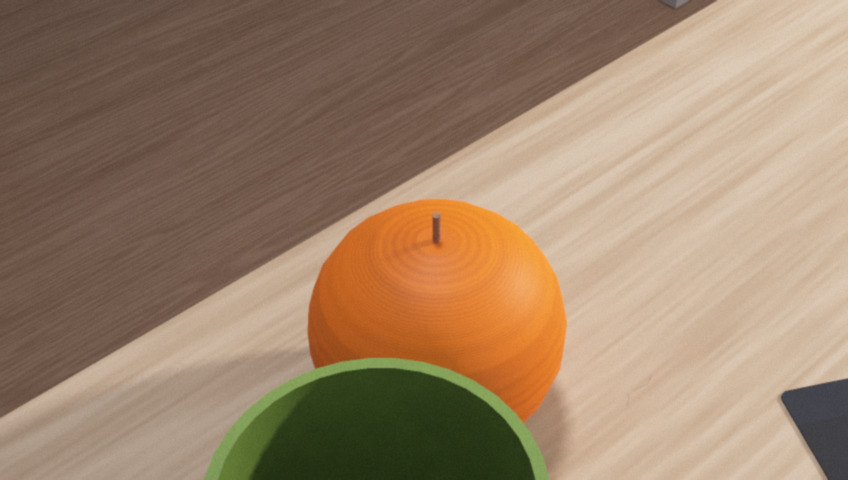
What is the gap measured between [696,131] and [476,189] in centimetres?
10.3

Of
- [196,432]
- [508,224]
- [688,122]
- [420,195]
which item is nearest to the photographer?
[508,224]

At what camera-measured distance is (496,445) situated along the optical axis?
0.26 m

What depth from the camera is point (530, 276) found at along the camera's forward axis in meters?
0.33

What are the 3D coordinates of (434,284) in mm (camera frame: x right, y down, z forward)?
(3, 13, 316)

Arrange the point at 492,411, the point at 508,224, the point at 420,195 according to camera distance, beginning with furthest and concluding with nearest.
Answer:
1. the point at 420,195
2. the point at 508,224
3. the point at 492,411

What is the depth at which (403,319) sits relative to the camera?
0.31m

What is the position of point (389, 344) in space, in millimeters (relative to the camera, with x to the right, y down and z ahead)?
(-10, 30, 314)

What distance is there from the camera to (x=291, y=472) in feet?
0.91

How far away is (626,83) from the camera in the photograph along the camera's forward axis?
19.92 inches

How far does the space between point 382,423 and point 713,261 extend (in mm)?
194

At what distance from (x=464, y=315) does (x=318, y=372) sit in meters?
0.06

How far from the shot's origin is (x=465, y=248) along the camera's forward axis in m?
0.32

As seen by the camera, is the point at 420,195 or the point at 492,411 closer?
the point at 492,411

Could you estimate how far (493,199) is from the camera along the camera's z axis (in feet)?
1.48

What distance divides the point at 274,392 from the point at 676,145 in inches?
10.65

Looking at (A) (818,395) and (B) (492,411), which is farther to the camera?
(A) (818,395)

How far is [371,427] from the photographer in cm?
27.8

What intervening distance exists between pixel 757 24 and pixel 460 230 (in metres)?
0.28

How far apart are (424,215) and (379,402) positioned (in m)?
0.08

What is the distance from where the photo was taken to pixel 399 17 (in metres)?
1.95

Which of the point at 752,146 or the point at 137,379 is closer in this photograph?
the point at 137,379

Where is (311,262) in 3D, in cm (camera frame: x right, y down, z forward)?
(-4.3, 0.9, 42.5)
